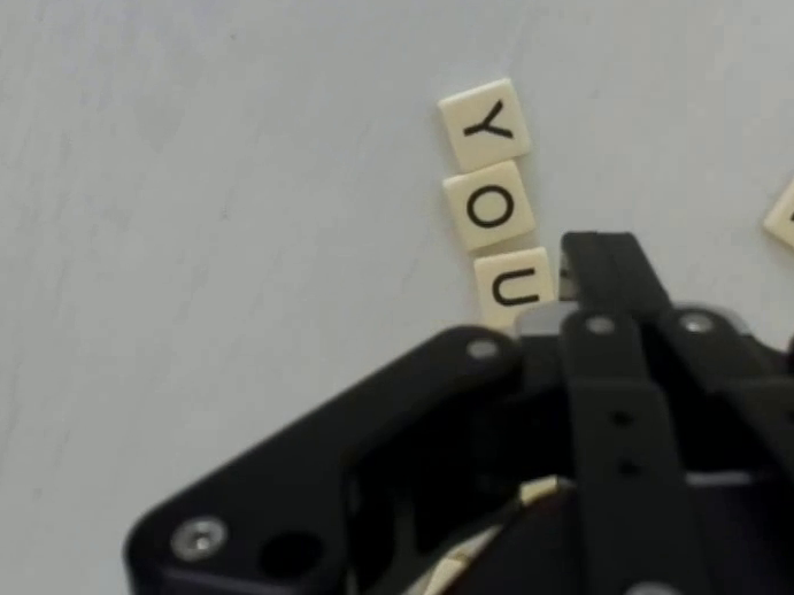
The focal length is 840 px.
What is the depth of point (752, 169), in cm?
21.1
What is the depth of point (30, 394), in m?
0.213
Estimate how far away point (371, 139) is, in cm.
20.5
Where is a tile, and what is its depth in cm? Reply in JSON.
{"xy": [480, 110], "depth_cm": 20.3}
